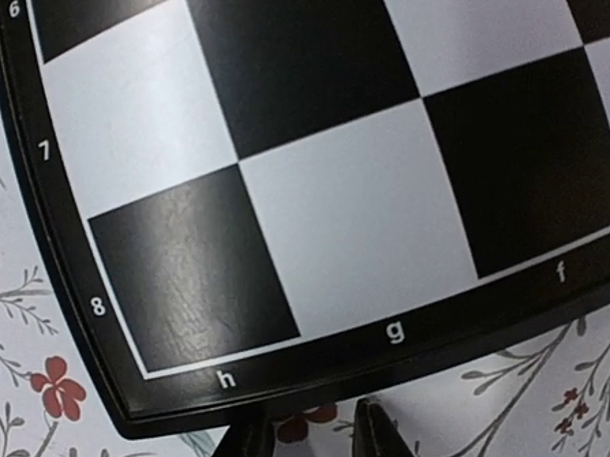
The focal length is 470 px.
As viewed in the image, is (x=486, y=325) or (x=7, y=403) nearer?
(x=486, y=325)

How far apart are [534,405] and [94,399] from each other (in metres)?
0.11

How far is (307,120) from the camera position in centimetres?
8.5

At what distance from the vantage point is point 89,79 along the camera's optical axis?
8.7 cm

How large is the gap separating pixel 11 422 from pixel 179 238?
0.280ft

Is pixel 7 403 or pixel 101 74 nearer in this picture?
pixel 101 74

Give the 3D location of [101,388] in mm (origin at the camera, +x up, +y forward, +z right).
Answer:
(-39, 99, -48)

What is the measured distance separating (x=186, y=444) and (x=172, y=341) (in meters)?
0.03

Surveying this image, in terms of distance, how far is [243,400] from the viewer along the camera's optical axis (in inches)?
3.73

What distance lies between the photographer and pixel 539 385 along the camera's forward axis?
9.3cm

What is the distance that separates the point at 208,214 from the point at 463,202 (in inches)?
1.93

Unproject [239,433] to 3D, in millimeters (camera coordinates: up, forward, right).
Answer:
(-39, 83, -12)

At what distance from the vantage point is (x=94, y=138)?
0.09 meters

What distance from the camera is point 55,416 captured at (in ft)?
0.35

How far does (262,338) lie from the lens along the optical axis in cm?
9.2

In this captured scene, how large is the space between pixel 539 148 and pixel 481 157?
0.042ft

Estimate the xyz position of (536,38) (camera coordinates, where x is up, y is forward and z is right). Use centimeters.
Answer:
(3.6, 7.8, 4.6)

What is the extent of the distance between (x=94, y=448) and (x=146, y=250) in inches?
2.46

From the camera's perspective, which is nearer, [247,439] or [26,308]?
[247,439]

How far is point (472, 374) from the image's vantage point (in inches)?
3.72

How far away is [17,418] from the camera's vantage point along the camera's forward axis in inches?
4.34
